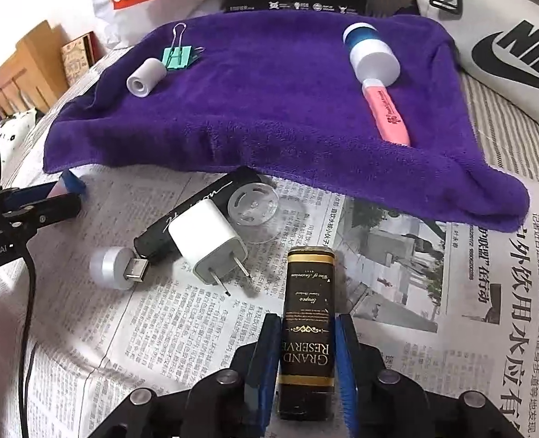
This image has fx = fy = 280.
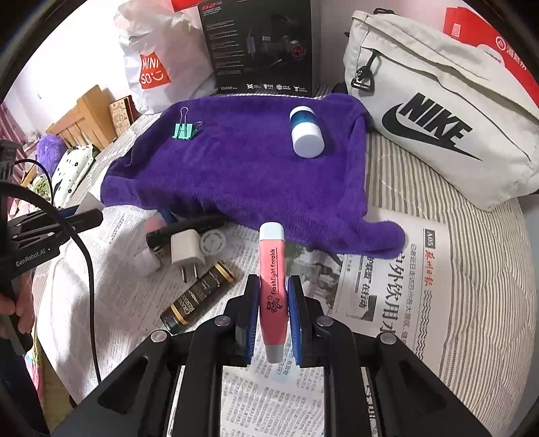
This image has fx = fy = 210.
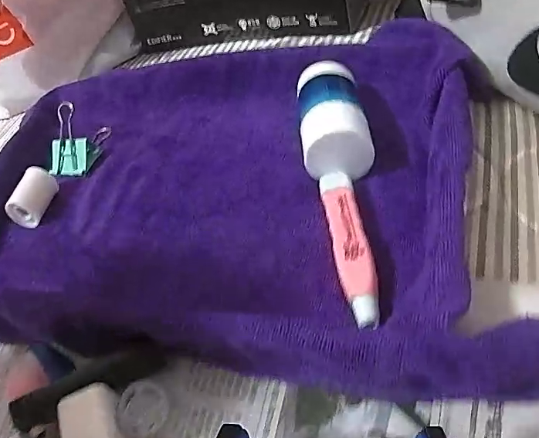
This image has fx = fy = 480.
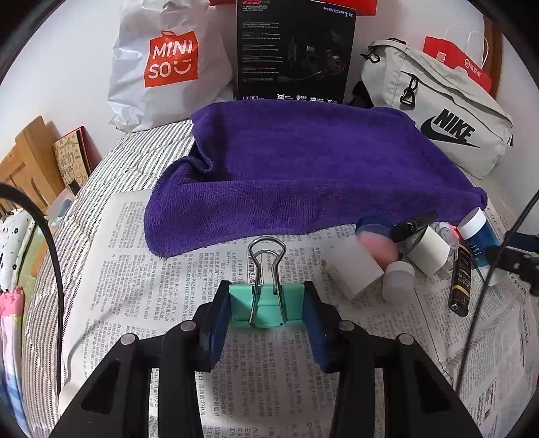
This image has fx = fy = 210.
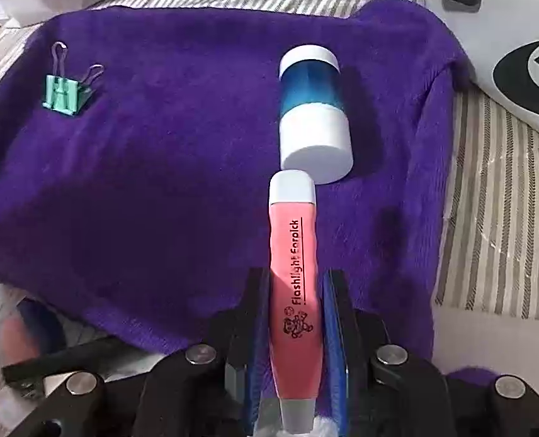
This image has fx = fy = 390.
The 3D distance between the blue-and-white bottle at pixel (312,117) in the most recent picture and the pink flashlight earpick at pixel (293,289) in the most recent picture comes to 10 cm.
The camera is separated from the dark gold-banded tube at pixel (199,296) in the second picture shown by 16 cm.
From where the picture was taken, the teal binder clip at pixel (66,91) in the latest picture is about 25 cm away.
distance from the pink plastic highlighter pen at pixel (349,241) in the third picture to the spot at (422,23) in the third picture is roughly 17 cm
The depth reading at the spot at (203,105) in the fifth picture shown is 24 cm.
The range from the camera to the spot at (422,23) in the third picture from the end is 28 cm.
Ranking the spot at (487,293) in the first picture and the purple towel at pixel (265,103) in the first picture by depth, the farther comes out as the purple towel at pixel (265,103) in the first picture.
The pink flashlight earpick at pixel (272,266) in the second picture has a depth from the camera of 12 cm.
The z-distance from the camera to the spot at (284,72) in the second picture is 31 cm.
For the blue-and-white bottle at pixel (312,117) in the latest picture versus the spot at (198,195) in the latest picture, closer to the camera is the blue-and-white bottle at pixel (312,117) in the latest picture.
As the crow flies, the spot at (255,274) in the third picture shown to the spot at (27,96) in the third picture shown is 38 cm.
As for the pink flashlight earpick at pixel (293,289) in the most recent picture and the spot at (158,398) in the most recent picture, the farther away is the pink flashlight earpick at pixel (293,289) in the most recent picture.
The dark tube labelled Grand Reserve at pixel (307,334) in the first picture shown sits 11 cm from the camera.
